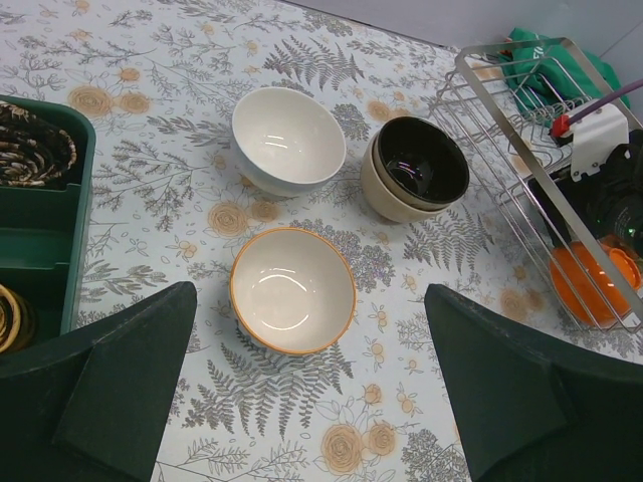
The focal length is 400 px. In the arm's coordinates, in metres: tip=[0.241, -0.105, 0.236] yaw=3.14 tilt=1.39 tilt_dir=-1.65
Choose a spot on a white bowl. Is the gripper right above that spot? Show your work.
White bowl: at (288, 145)
Spot straight below the gripper: (208, 381)
Offset right in the image ≈ 0.050 m
Offset up in the image ≈ 0.246 m
Image right, in the arm's axes = (cos(yaw), sin(yaw)) = (cos(3.14), sin(3.14)) = (-1.000, 0.002)
Image up, in the arm's axes = (-sin(yaw), cos(yaw)) = (-0.002, -1.000)
Move = offset right × image right + offset up × image up = 0.050 × (-1.000, 0.002) + 0.246 × (-0.002, -1.000) = (-0.050, -0.246) m
New position = tip + move = (0.241, -0.105) + (-0.050, -0.246) = (0.191, -0.351) m
Length of the move = √((-0.050)² + (-0.246)²) = 0.251 m
Lined up (within 0.02 m)? 0.251 ≥ 0.02, so no
